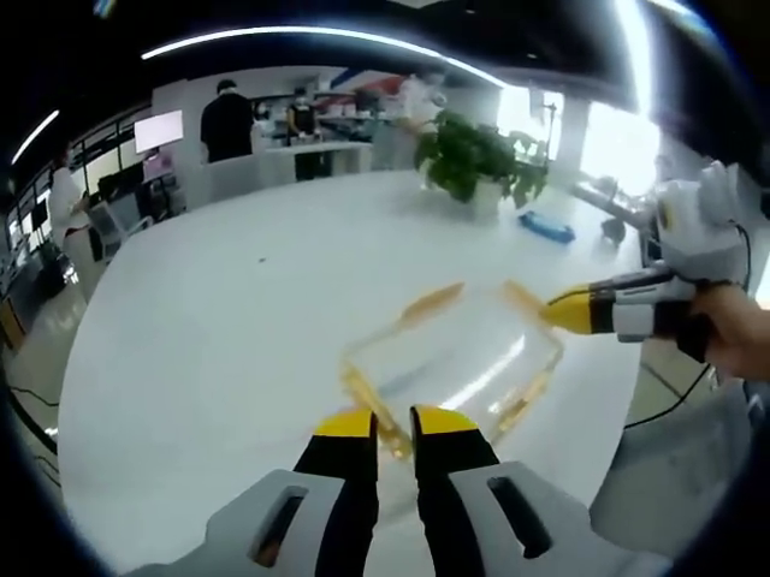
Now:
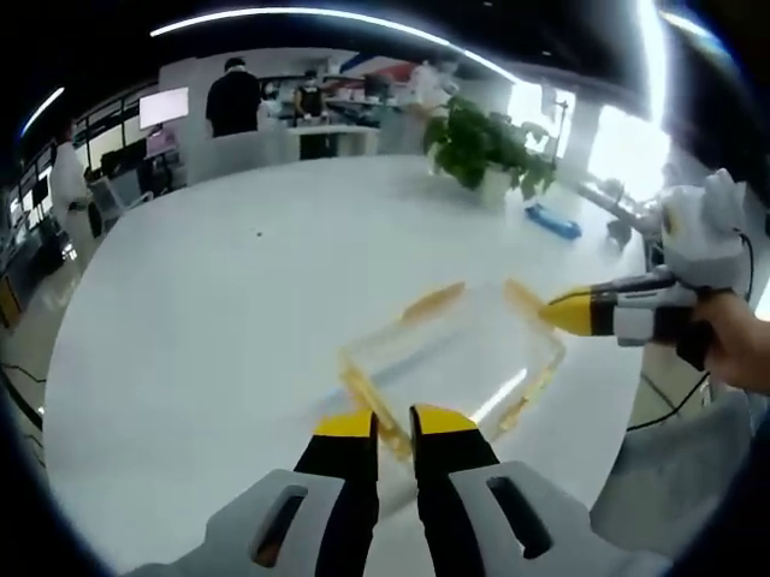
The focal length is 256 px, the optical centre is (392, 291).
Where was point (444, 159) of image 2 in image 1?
[436, 173]
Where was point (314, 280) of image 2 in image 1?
[316, 301]
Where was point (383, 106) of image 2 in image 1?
[374, 120]
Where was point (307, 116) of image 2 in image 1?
[301, 134]
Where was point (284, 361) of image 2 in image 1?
[292, 379]
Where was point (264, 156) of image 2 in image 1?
[259, 180]
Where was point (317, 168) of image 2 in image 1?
[312, 189]
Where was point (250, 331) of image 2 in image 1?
[258, 352]
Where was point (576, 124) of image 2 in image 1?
[566, 124]
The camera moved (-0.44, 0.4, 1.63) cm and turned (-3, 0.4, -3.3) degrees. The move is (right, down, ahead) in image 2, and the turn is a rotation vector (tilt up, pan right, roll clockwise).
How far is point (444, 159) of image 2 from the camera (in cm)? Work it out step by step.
Match in image 1: (436, 173)
Lens distortion: too large to triangulate
Estimated depth ≈ 64.6 cm
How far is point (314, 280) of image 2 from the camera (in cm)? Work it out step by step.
Match in image 1: (316, 301)
Lens distortion: small
Corrected for the turn = (316, 301) rotated by (3, -0.4, 3.3) degrees = (314, 283)
Shift in y = 283 - 280 = 3 px, too small to triangulate
Estimated depth ≈ 32.5 cm
